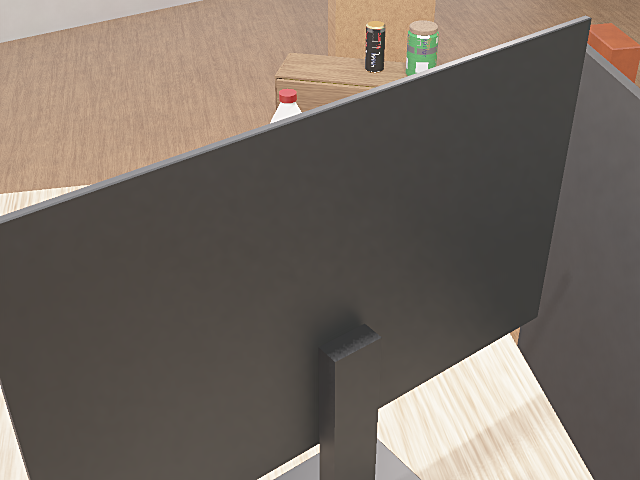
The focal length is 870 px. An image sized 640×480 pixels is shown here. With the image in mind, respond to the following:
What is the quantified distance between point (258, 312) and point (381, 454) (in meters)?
0.390

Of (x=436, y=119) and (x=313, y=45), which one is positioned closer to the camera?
(x=436, y=119)

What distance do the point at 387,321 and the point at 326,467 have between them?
0.541 ft

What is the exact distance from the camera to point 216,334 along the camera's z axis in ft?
2.323

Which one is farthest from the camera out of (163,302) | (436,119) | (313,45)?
(313,45)

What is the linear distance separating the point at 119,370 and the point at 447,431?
1.782 ft

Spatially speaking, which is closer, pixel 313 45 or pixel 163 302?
pixel 163 302

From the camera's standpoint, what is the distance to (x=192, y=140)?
316.9 cm

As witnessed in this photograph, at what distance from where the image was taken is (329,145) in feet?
2.252

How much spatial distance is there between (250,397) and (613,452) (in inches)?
42.48

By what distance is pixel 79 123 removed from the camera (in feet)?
10.769

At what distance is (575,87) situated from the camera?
33.81 inches

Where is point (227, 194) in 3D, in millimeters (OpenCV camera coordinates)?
(-69, -34, 645)

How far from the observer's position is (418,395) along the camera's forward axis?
113.4cm

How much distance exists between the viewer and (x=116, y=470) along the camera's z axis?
71.0 cm

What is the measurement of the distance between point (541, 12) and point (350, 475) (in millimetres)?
3734

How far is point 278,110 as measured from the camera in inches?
57.80

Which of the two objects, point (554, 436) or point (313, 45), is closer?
point (554, 436)

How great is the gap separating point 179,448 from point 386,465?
355 millimetres

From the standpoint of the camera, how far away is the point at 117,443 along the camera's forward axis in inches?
27.42

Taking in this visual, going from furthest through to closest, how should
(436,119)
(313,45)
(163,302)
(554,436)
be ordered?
1. (313,45)
2. (554,436)
3. (436,119)
4. (163,302)

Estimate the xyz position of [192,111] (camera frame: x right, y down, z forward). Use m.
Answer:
(-0.494, -0.498, 3.360)

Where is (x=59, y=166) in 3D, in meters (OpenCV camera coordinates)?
(-0.908, -0.256, 3.019)
